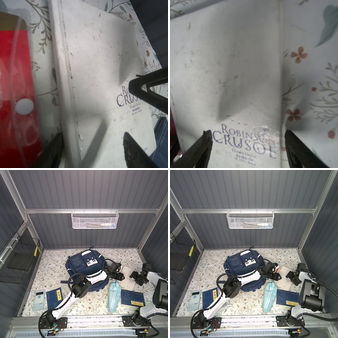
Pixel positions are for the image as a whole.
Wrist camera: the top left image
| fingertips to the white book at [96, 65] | 7.7 centimeters |
